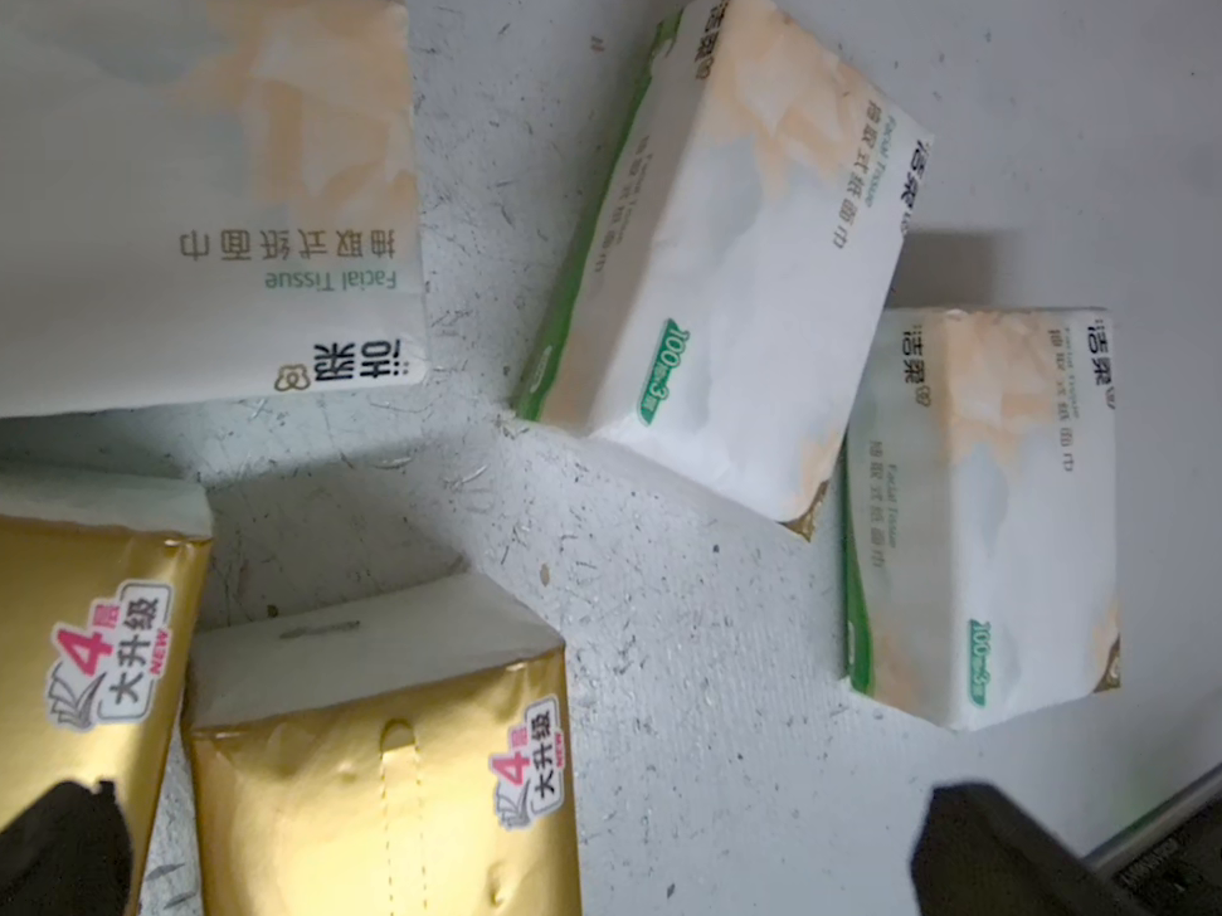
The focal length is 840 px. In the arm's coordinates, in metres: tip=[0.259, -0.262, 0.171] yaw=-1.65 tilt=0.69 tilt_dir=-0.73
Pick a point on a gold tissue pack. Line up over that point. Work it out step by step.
Gold tissue pack: pixel (373, 720)
Where the gripper would land: (272, 574)
Gap right in the picture: about 0.008 m
Gap up in the picture: about -0.017 m
Picture right, in the arm's axes = (cos(yaw), sin(yaw)) = (cos(-1.65), sin(-1.65)) = (-0.079, -0.997)
Picture up, in the arm's axes = (-sin(yaw), cos(yaw)) = (0.997, -0.079)
Move = gap right * picture right + gap up * picture up = 0.008 * (-0.079, -0.997) + (-0.017) * (0.997, -0.079) = (-0.018, -0.007) m
Target = tip + move = (0.259, -0.262) + (-0.018, -0.007) = (0.241, -0.269) m
Distance to move = sqrt((-0.018)^2 + (-0.007)^2) = 0.019 m
Already lined up (within 0.02 m)? 0.019 < 0.02, so yes
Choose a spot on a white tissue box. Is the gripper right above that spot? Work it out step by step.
White tissue box: pixel (63, 185)
Where the gripper would land: (272, 574)
Gap right in the picture: about -0.052 m
Gap up in the picture: about 0.085 m
Picture right, in the arm's axes = (cos(yaw), sin(yaw)) = (cos(-1.65), sin(-1.65)) = (-0.079, -0.997)
Picture up, in the arm's axes = (-sin(yaw), cos(yaw)) = (0.997, -0.079)
Move = gap right * picture right + gap up * picture up = -0.052 * (-0.079, -0.997) + 0.085 * (0.997, -0.079) = (0.089, 0.045) m
Target = tip + move = (0.259, -0.262) + (0.089, 0.045) = (0.348, -0.217) m
Distance to move = sqrt(0.089^2 + 0.045^2) = 0.100 m
Lined up (within 0.02 m)? 0.100 >= 0.02, so no
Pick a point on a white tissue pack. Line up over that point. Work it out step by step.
White tissue pack: pixel (734, 259)
Where the gripper would land: (272, 574)
Gap right in the picture: about 0.113 m
Gap up in the picture: about 0.082 m
Picture right, in the arm's axes = (cos(yaw), sin(yaw)) = (cos(-1.65), sin(-1.65)) = (-0.079, -0.997)
Picture up, in the arm's axes = (-sin(yaw), cos(yaw)) = (0.997, -0.079)
Move = gap right * picture right + gap up * picture up = 0.113 * (-0.079, -0.997) + 0.082 * (0.997, -0.079) = (0.073, -0.119) m
Target = tip + move = (0.259, -0.262) + (0.073, -0.119) = (0.332, -0.381) m
Distance to move = sqrt(0.073^2 + (-0.119)^2) = 0.140 m
Already lined up (within 0.02 m)? 0.140 >= 0.02, so no
